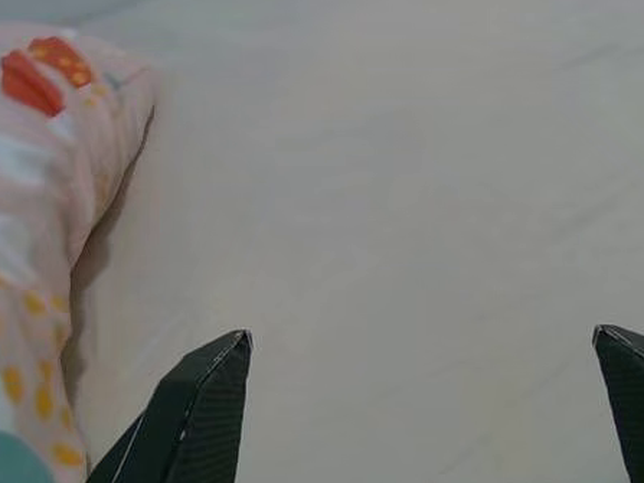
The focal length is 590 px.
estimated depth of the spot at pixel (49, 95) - 42.5 cm
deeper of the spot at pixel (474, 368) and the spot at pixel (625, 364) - The spot at pixel (474, 368)
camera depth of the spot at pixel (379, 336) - 29.8 cm
